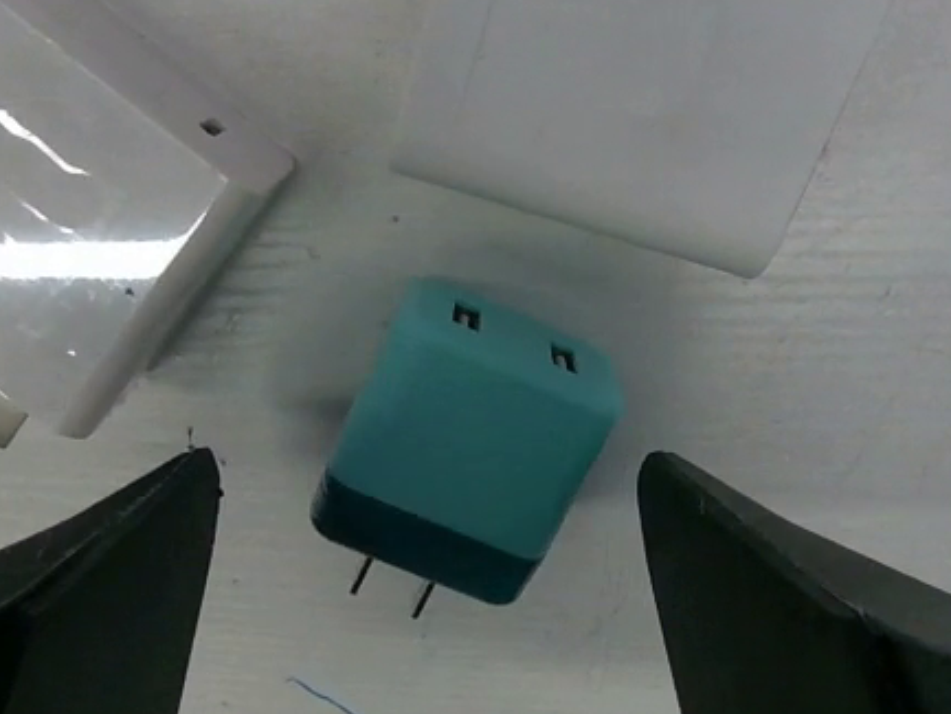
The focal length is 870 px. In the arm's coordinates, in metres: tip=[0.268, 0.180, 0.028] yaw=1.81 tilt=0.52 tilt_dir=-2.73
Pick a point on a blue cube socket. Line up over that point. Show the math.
Blue cube socket: pixel (484, 416)
Spot straight below the gripper: (426, 473)
Offset right in the image: about 0.010 m
Offset up in the image: about 0.014 m
Image right, in the arm's axes = (cos(yaw), sin(yaw)) = (cos(1.81), sin(1.81)) = (-0.237, 0.972)
Image up, in the arm's axes = (-sin(yaw), cos(yaw)) = (-0.972, -0.237)
Move = offset right * image right + offset up * image up = 0.010 * (-0.237, 0.972) + 0.014 * (-0.972, -0.237) = (-0.016, 0.006) m
New position = tip + move = (0.268, 0.180) + (-0.016, 0.006) = (0.252, 0.186) m
Distance to move = sqrt((-0.016)^2 + 0.006^2) = 0.017 m
Lined up before moving (within 0.02 m)? 0.017 < 0.02, so yes
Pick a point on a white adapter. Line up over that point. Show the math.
White adapter: pixel (45, 190)
Spot straight below the gripper: (426, 473)
Offset right in the image: about -0.055 m
Offset up in the image: about 0.049 m
Image right, in the arm's axes = (cos(yaw), sin(yaw)) = (cos(1.81), sin(1.81)) = (-0.237, 0.972)
Image up, in the arm's axes = (-sin(yaw), cos(yaw)) = (-0.972, -0.237)
Move = offset right * image right + offset up * image up = -0.055 * (-0.237, 0.972) + 0.049 * (-0.972, -0.237) = (-0.035, -0.065) m
New position = tip + move = (0.268, 0.180) + (-0.035, -0.065) = (0.233, 0.115) m
Distance to move = sqrt((-0.035)^2 + (-0.065)^2) = 0.074 m
Lined up before moving (within 0.02 m)? 0.074 >= 0.02, so no
